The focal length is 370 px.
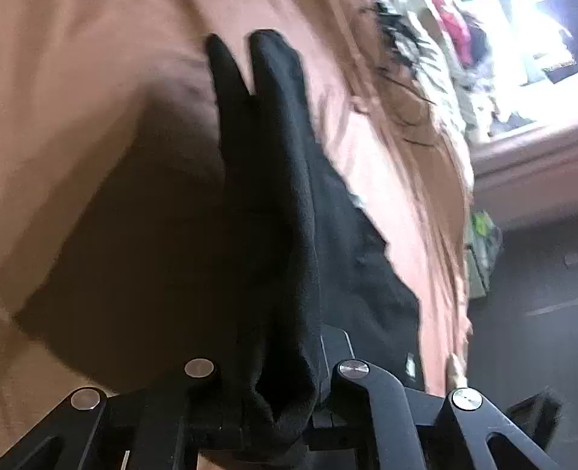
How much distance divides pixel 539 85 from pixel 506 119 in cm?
67.1

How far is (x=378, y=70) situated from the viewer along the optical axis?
2.564 ft

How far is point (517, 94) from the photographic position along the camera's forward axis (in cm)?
200.9

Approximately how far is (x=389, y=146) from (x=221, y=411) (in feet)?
2.506

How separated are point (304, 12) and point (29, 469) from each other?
72.3cm

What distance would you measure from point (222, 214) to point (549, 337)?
192.7 cm

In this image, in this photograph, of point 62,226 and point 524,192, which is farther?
point 524,192

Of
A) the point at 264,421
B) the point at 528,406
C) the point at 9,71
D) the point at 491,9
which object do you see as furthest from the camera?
the point at 491,9

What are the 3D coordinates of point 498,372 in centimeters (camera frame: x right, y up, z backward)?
(105.4, -70.9, -156.3)

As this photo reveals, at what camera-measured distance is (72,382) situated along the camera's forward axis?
162 mm

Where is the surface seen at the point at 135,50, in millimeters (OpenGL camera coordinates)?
(-119, 142, -245)

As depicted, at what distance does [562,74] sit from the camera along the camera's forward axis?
159.7 centimetres

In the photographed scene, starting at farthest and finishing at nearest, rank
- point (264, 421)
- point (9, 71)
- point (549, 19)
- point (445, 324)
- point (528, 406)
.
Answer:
point (549, 19)
point (445, 324)
point (528, 406)
point (9, 71)
point (264, 421)

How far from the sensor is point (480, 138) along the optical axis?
1780 mm

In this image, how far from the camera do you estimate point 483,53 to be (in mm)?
1580

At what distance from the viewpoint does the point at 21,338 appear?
14.5cm

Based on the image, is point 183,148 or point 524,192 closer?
point 183,148

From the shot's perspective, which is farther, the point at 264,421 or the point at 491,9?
the point at 491,9

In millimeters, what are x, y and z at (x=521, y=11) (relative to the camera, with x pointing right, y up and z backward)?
(1530, 1378, -1707)

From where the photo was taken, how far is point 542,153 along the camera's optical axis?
5.233 feet

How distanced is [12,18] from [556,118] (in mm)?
2123

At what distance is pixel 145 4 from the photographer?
0.264 m

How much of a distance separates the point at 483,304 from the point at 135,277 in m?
2.101
